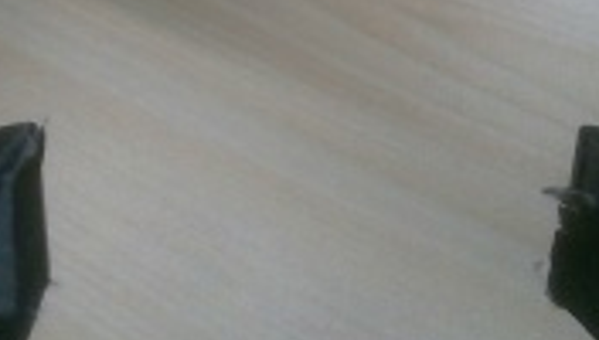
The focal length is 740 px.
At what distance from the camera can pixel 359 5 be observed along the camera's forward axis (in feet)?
0.64

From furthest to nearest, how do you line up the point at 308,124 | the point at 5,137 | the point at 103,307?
the point at 308,124 → the point at 103,307 → the point at 5,137

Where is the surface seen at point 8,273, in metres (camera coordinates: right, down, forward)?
(-0.031, 0.011, 0.078)

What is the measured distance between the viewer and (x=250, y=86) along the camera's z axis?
18.1cm

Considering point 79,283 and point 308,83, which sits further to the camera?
point 308,83

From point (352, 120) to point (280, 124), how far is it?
17 mm

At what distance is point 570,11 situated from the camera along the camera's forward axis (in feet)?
0.63

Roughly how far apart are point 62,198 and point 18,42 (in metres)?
0.06

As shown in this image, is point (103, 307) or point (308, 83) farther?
point (308, 83)

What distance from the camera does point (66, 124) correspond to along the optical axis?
176 millimetres

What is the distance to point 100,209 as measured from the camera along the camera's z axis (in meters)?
0.16

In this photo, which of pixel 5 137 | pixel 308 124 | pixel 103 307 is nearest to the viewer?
pixel 5 137

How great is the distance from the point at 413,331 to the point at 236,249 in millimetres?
39

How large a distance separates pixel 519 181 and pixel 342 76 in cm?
4.8

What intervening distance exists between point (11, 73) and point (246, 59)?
62mm

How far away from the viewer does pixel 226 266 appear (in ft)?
0.50

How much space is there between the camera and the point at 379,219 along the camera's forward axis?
159 millimetres

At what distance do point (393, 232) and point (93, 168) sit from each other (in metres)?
0.07

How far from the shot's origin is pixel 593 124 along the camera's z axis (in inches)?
6.55

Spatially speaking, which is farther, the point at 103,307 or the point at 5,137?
the point at 103,307

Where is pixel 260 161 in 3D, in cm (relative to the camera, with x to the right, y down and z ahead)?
(-0.9, -0.2, 16.8)

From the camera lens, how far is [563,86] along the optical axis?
177 millimetres

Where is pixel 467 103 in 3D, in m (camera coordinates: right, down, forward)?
(0.039, -0.016, 0.175)
